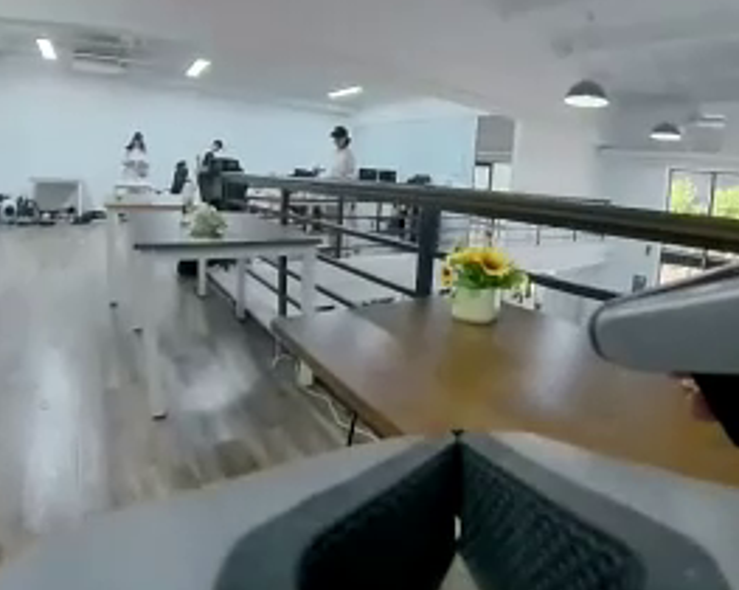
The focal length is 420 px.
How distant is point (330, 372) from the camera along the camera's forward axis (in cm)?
69.8

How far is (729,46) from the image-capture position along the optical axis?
3488 mm

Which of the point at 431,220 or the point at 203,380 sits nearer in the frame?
the point at 431,220

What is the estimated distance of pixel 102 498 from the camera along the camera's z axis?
129.1 cm

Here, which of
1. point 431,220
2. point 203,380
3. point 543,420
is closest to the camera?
point 543,420

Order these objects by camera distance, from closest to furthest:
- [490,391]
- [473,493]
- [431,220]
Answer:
[473,493], [490,391], [431,220]

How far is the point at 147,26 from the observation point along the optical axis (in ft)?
9.701

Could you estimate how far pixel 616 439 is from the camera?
49.1 cm

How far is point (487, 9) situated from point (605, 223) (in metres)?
5.005

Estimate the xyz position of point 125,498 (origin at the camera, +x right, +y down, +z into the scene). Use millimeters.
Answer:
(-813, 686, 1314)

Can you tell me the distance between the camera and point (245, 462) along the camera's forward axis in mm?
1577

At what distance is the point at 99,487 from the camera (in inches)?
52.84

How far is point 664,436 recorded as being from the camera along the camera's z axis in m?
0.482

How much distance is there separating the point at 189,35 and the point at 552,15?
422.9cm

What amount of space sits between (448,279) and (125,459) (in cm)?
140.0

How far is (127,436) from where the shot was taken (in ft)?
5.383

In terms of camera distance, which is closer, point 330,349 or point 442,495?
point 442,495

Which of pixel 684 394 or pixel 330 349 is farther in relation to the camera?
pixel 330 349

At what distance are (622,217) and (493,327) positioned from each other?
1.437ft

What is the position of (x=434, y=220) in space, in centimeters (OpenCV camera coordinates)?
(23.4, -27.2, 152.3)

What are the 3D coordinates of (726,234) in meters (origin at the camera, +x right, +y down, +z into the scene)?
(0.770, -0.106, 0.718)

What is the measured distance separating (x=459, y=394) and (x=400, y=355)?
6.47 inches

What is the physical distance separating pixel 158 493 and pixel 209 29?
3.543 m
